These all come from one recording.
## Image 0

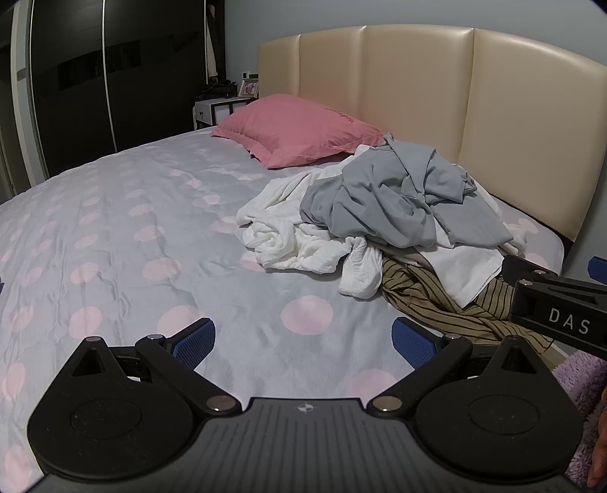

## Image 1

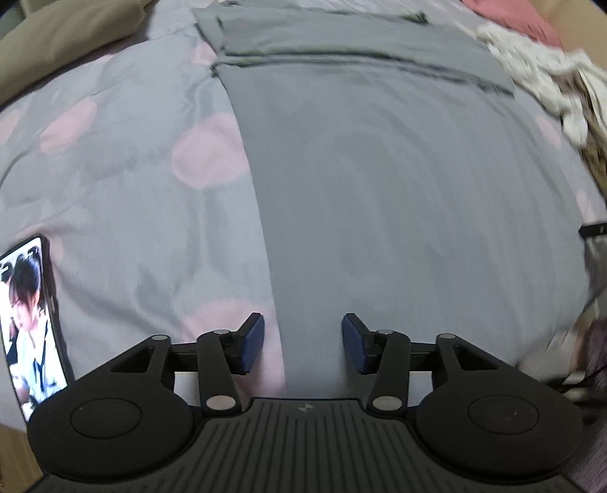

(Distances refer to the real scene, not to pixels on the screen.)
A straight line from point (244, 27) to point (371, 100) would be 16.2 cm long.
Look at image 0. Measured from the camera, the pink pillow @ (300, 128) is 94.8 cm away.
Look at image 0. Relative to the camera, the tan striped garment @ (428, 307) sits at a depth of 36.5 cm.
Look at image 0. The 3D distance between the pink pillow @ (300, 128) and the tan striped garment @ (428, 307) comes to 80.8 cm.
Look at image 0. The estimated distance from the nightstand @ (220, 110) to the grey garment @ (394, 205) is 165.0 cm.
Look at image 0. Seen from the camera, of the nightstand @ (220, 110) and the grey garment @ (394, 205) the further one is the nightstand.
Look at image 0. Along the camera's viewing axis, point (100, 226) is 58.7 cm out.
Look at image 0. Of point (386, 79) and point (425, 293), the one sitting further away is point (386, 79).
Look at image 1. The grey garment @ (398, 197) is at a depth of 20.0 cm.
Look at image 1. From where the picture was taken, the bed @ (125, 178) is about 17.9 cm away.
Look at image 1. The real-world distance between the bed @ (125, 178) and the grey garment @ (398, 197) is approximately 20.8 cm.
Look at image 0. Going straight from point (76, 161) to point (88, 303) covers 219.0 cm.
